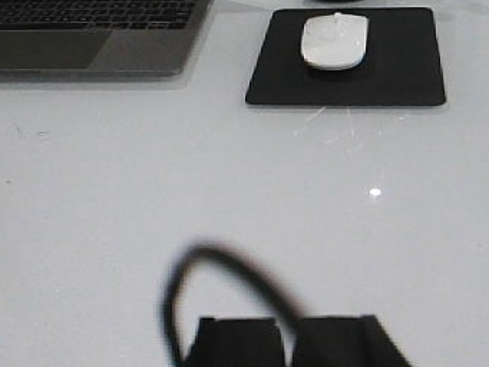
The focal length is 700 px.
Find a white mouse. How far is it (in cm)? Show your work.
Pixel: (333, 42)
Edges: (301, 40), (364, 40)
Apparent size = 364 − 301 = 63 px
Physical size ≈ 5.6 cm
Distance = focal length × physical size ÷ apparent size = 700 × 5.6 ÷ 63 = 62.2 cm
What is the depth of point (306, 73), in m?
0.619
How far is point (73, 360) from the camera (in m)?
0.366
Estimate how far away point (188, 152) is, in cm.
52.5
